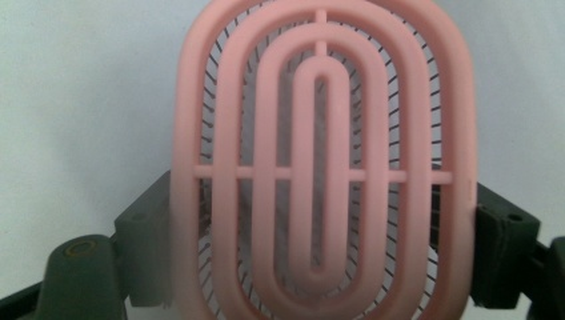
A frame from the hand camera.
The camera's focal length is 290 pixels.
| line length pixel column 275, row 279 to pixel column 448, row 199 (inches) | 1.6 |
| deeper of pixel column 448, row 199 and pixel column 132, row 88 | pixel column 132, row 88 |
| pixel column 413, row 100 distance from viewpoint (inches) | 2.5 |
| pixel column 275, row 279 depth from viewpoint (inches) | 2.5 |
